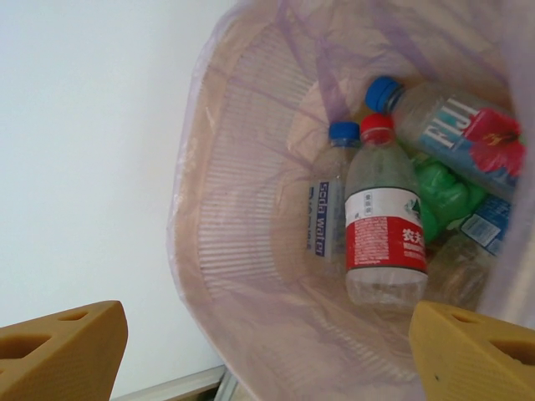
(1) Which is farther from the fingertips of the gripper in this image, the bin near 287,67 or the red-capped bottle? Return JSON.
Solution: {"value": "bin"}
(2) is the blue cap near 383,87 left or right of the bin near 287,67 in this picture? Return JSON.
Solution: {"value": "right"}
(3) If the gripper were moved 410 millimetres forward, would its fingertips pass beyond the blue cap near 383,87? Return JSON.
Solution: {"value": true}
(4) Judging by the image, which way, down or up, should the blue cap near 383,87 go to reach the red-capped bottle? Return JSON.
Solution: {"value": "down"}
